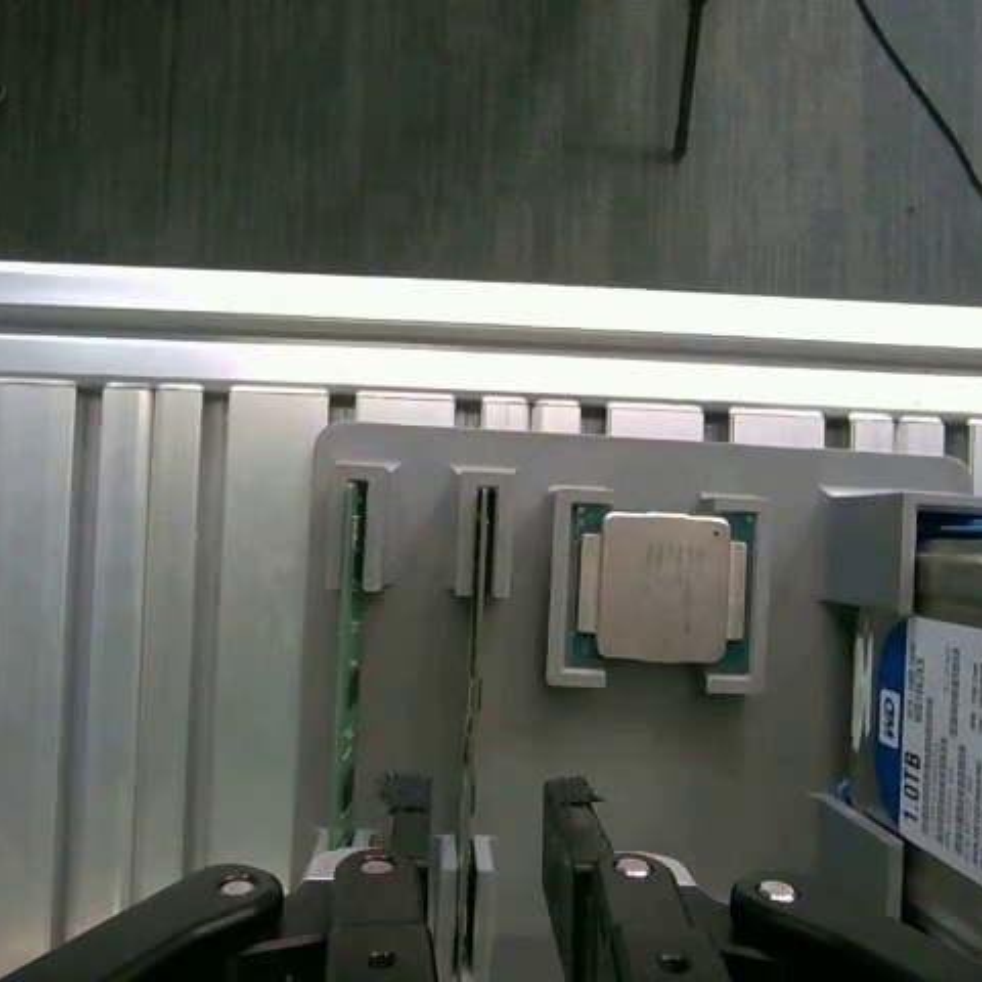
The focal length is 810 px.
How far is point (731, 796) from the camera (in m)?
0.25
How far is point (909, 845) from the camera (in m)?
0.21
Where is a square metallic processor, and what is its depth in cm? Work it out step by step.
Pixel: (661, 561)
Endpoints: (660, 662), (665, 514)
Apparent size = √((665 − 660)² + (662 − 514)²) = 148 px
Actual size ≈ 4.3 cm
Distance = focal length × actual size / apparent size = 810 × 4.3 / 148 = 23.5 cm
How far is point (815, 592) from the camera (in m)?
0.25
